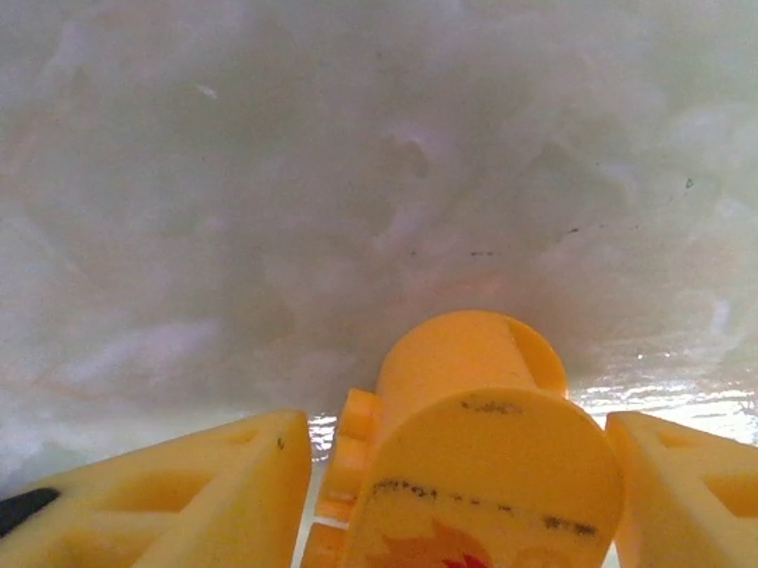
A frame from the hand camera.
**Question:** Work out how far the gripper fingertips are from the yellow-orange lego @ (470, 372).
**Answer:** approximately 2.0 centimetres

